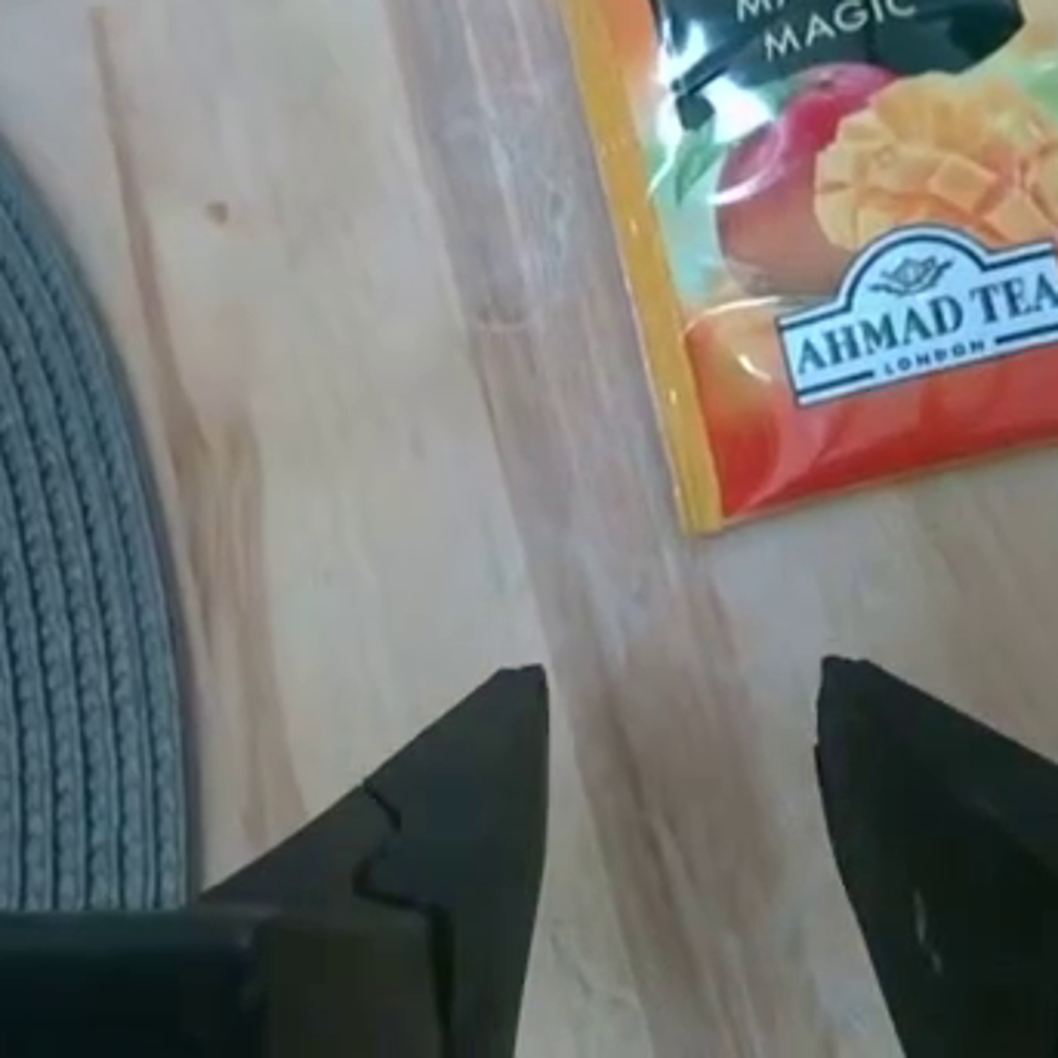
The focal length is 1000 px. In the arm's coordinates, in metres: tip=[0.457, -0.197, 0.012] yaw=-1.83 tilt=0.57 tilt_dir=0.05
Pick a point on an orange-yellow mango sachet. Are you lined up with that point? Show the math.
Orange-yellow mango sachet: at (899, 211)
Spot straight below the gripper: (684, 687)
Error right in the picture ≈ 0.027 m
Error up in the picture ≈ 0.055 m
Picture right, in the arm's axes = (cos(yaw), sin(yaw)) = (cos(-1.83), sin(-1.83)) = (-0.256, -0.967)
Picture up, in the arm's axes = (-sin(yaw), cos(yaw)) = (0.967, -0.256)
Move = error right × picture right + error up × picture up = 0.027 × (-0.256, -0.967) + 0.055 × (0.967, -0.256) = (0.046, -0.040) m
New position = tip + move = (0.457, -0.197) + (0.046, -0.040) = (0.503, -0.237) m
Distance to move = √(0.046² + (-0.040)²) = 0.061 m
Lined up (within 0.02 m)? 0.061 ≥ 0.02, so no
